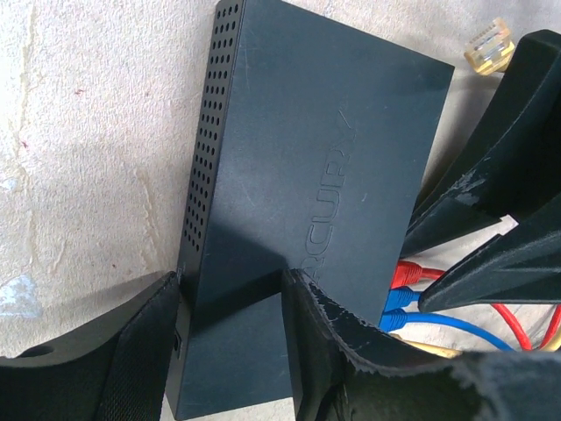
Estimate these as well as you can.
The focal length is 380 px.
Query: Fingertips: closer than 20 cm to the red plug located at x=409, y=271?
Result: yes
